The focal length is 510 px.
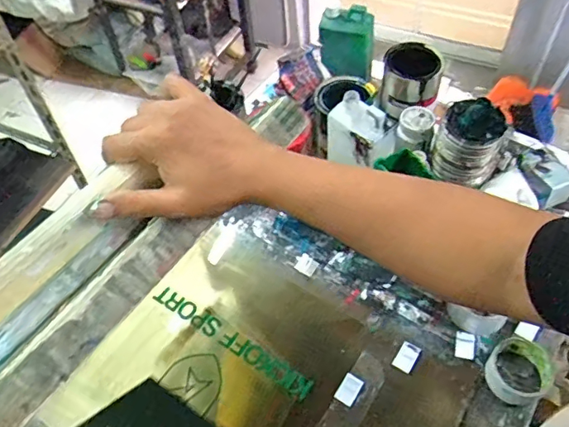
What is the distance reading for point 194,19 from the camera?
2.02 meters

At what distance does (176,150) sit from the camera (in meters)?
0.39

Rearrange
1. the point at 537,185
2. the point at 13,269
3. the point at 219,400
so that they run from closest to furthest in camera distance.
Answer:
the point at 13,269 → the point at 219,400 → the point at 537,185

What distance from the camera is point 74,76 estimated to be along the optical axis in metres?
2.42

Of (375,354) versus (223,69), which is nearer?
(375,354)

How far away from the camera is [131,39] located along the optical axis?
2.18 m

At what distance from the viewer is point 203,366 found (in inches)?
30.34

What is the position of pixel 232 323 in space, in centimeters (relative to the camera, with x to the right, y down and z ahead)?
(-8.1, 17.2, 80.5)

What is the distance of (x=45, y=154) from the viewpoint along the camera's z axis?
1589 millimetres

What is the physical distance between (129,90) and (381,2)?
1269 mm

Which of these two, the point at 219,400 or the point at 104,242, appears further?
the point at 219,400

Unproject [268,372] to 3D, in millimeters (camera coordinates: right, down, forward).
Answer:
(-23, 235, 753)

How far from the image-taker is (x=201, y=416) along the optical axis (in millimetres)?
719

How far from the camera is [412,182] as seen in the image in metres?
0.41

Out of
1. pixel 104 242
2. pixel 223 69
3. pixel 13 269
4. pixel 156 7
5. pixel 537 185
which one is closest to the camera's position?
pixel 13 269

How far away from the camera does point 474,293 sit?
1.342 feet

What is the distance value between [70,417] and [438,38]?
86.94 inches

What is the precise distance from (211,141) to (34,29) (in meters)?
2.44

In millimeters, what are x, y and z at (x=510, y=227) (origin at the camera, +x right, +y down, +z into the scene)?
(177, 11, 389)

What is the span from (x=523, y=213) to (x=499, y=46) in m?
2.36

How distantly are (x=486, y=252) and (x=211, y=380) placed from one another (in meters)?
0.50

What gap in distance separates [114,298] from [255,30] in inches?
87.59
